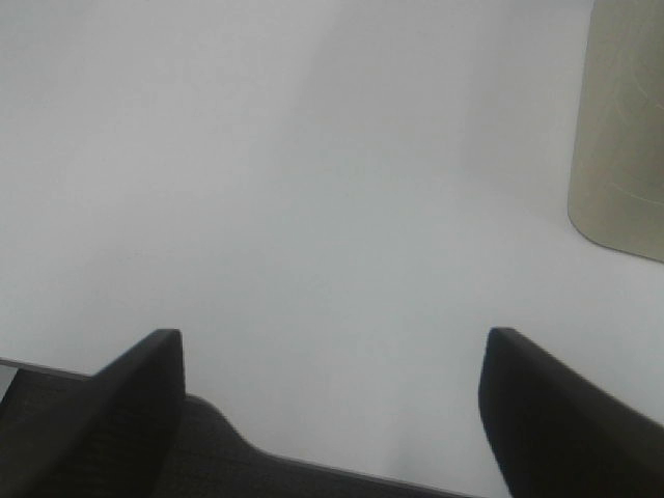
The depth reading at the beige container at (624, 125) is 31.5 centimeters.
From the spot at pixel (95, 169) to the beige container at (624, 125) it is 39.1 centimeters.
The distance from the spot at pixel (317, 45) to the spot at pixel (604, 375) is 39.1 centimeters.
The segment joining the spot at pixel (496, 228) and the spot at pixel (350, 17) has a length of 29.4 centimeters.
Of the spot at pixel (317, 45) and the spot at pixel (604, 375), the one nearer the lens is the spot at pixel (604, 375).
